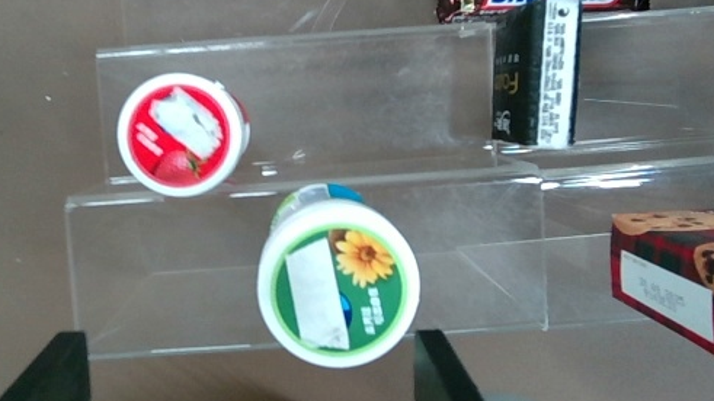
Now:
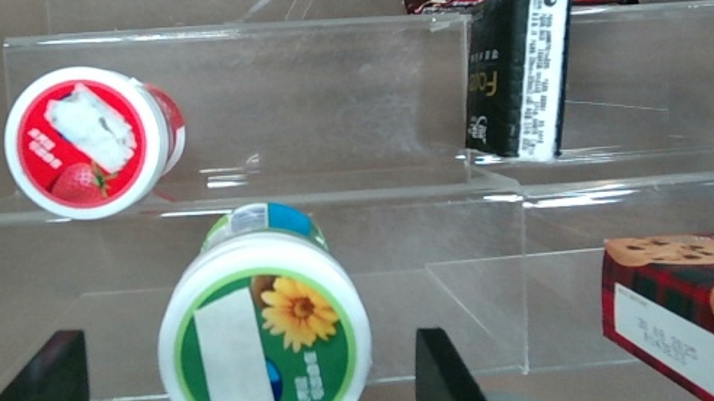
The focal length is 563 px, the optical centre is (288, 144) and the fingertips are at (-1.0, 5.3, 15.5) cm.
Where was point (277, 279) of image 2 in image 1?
[347, 232]
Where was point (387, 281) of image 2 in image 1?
[426, 250]
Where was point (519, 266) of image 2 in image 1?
[540, 243]
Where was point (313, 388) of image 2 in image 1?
[375, 316]
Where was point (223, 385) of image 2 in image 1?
[307, 312]
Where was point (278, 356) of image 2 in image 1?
[348, 291]
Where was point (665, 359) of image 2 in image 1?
[660, 309]
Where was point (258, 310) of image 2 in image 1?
[333, 255]
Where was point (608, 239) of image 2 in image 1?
[616, 214]
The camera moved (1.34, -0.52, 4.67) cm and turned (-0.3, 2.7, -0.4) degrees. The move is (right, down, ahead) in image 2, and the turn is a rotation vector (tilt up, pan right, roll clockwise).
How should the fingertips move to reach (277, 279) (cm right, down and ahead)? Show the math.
Same point in image 1: (347, 232)
Lens distortion: small
With the camera's turn undone = (347, 232) rotated by (0.3, -2.7, 0.4) degrees = (320, 229)
Disparity in y = 229 − 279 = -50 px
Pixels from centre = 229 − 144 = 85 px
Depth = (focal length × move down − pixels from centre × move ahead) ÷ disparity = (563 × (-0.52) − 85 × 4.67) ÷ (-50) = (-292.76 − 396.95) ÷ (-50) = -689.71 ÷ (-50) = 13.8 cm
Right of the camera = (x − centre x) × depth ÷ focal length = (277 − 288) × 13.8 ÷ 563 = -0.3 cm
Down from the camera = (y − centre y) × depth ÷ focal length = (279 − 144) × 13.8 ÷ 563 = 3.3 cm
Offset = (right, down, depth) − fingertips = (-0.3, 3.3, 13.8) − (-1.0, 5.3, 15.5) = (0.7, -2.0, -1.7) cm
Would closing now pinch that exact spot? no
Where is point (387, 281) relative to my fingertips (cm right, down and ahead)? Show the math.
Same point in image 1: (426, 250)
Lens distortion: small
With the camera's turn undone = (426, 250) rotated by (0.3, -2.7, 0.4) degrees = (397, 247)
Disparity in y = 247 − 281 = -34 px
Pixels from centre = 247 − 144 = 103 px
Depth = (focal length × move down − pixels from centre × move ahead) ÷ disparity = (563 × (-0.52) − 103 × 4.67) ÷ (-34) = (-292.76 − 481.01) ÷ (-34) = -773.77 ÷ (-34) = 22.8 cm
Right of the camera = (x − centre x) × depth ÷ focal length = (387 − 288) × 22.8 ÷ 563 = 4.0 cm
Down from the camera = (y − centre y) × depth ÷ focal length = (281 − 144) × 22.8 ÷ 563 = 5.5 cm
Offset = (right, down, depth) − fingertips = (4.0, 5.5, 22.8) − (-1.0, 5.3, 15.5) = (5.0, 0.2, 7.3) cm
Would closing now pinch that exact spot? no
